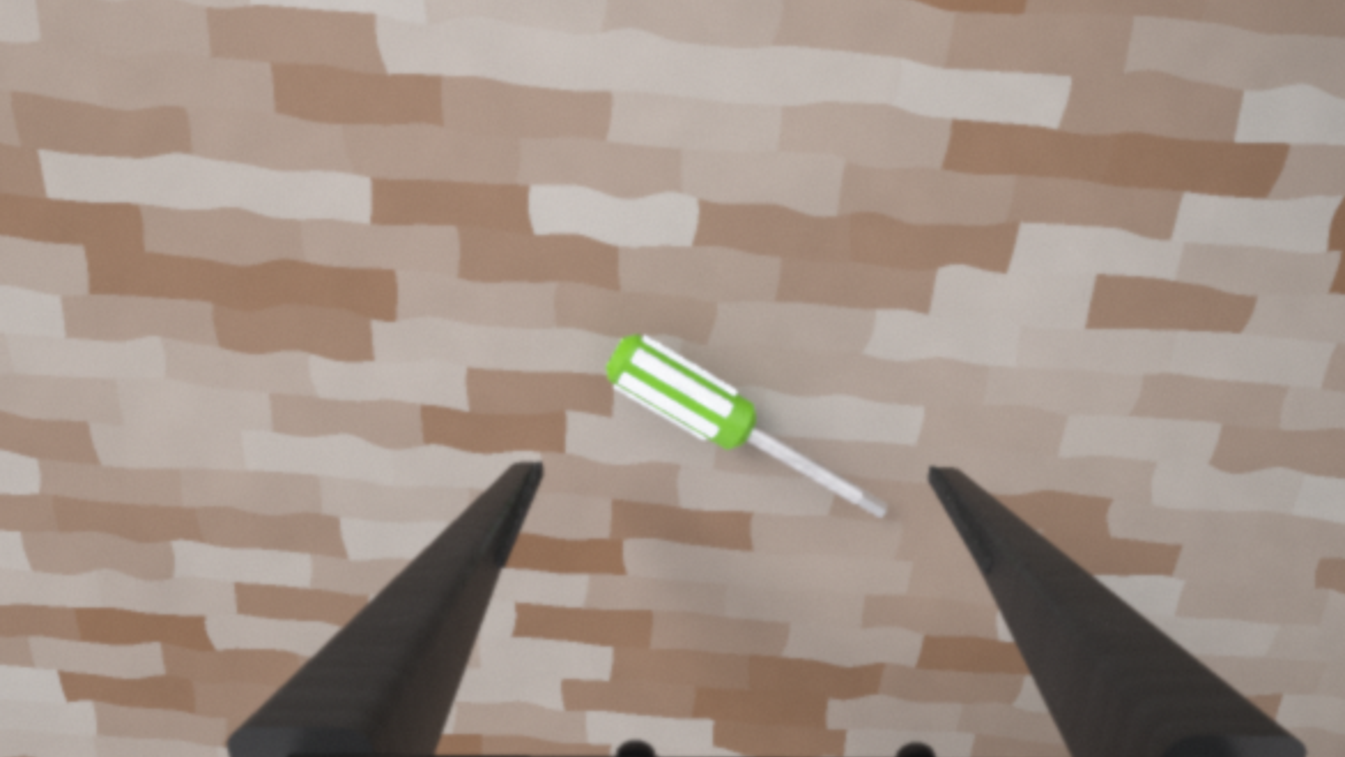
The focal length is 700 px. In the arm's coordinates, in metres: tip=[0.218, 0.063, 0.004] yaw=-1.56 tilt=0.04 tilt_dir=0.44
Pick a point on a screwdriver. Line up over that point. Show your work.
Screwdriver: at (713, 410)
Going straight down, the gripper lands at: (733, 426)
Offset right in the picture: about -0.006 m
Offset up in the picture: about 0.004 m
Picture right, in the arm's axes = (cos(yaw), sin(yaw)) = (cos(-1.56), sin(-1.56)) = (0.011, -1.000)
Picture up, in the arm's axes = (-sin(yaw), cos(yaw)) = (1.000, 0.011)
Move = offset right * picture right + offset up * picture up = -0.006 * (0.011, -1.000) + 0.004 * (1.000, 0.011) = (0.004, 0.006) m
New position = tip + move = (0.218, 0.063) + (0.004, 0.006) = (0.222, 0.069) m
Distance to move = sqrt(0.004^2 + 0.006^2) = 0.007 m
Lined up before the move (within 0.02 m)? 0.007 < 0.02, so yes
